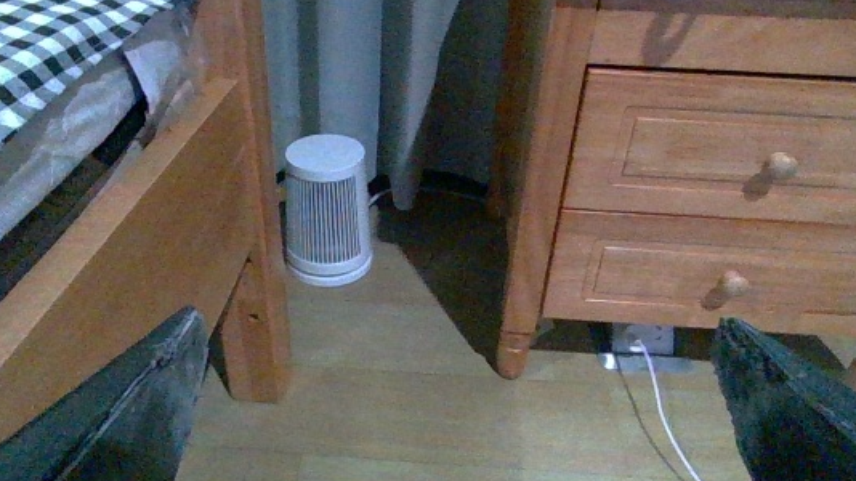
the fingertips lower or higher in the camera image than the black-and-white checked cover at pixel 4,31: lower
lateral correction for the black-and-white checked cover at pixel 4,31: left
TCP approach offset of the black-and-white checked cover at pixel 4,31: 233 mm
